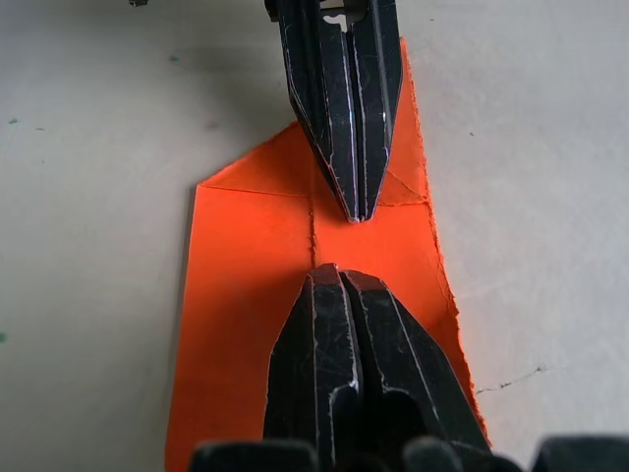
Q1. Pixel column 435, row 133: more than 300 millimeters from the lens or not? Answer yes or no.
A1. No

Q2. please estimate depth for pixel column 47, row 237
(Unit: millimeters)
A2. About 108 millimeters from the camera.

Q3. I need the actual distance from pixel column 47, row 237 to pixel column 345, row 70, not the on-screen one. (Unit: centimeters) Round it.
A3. It comes to 10 centimeters.

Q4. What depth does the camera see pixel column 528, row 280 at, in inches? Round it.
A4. The depth is 4 inches.

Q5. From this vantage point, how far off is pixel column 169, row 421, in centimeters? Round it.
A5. Roughly 9 centimeters.

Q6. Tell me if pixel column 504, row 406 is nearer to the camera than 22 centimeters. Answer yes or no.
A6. Yes

